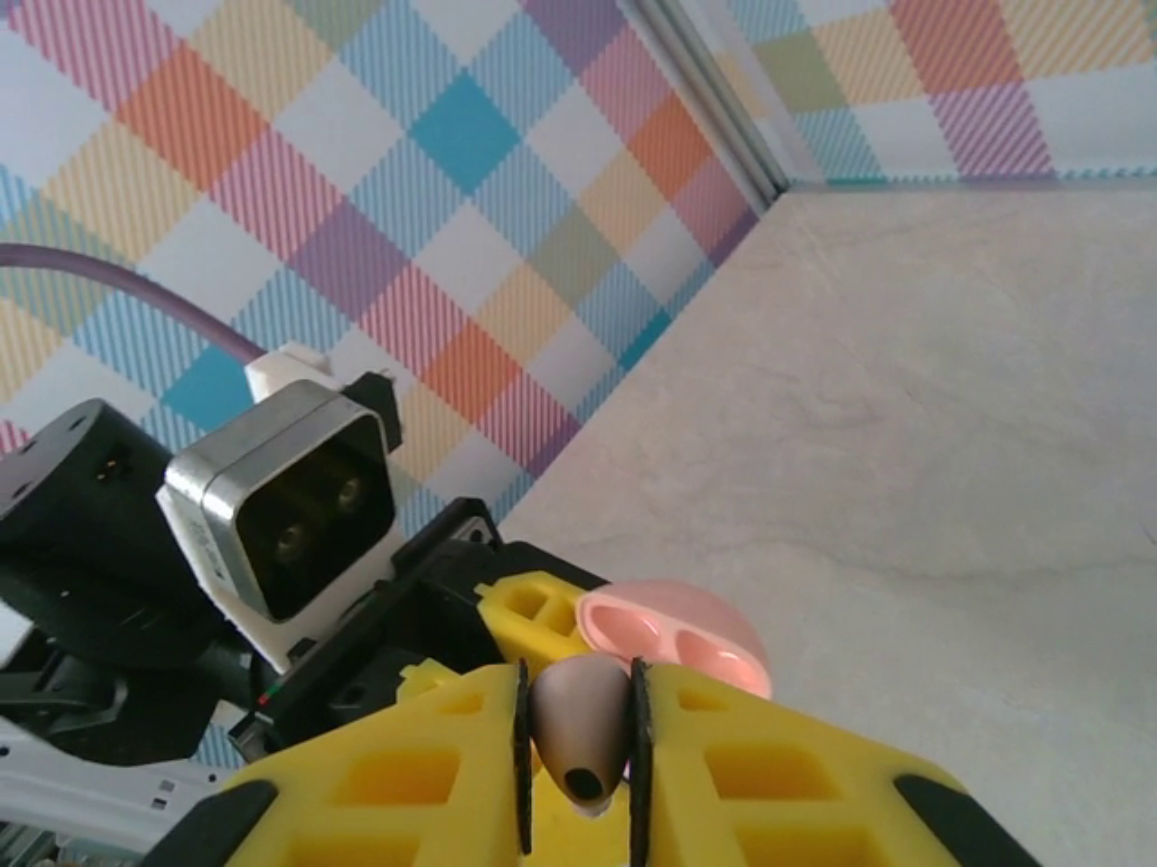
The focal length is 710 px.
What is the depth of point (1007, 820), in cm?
33.8
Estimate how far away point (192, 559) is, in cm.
16.2
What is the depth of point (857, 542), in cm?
48.4
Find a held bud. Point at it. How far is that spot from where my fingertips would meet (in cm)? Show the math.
Where the fingertips would meet: pixel (581, 703), depth ≈ 9.3 cm
Held bud: pixel (579, 723), depth ≈ 7.9 cm
Forward = object depth - fingertip depth = 7.9 - 9.3 = -1.4 cm
Right of the fingertips ≈ 0.0 cm
Down from the fingertips ≈ -0.3 cm
Straight-line distance = sqrt(forward^2 + right^2 + down^2) = sqrt((-1.4)^2 + 0.0^2 + (-0.3)^2) = 1.4 cm
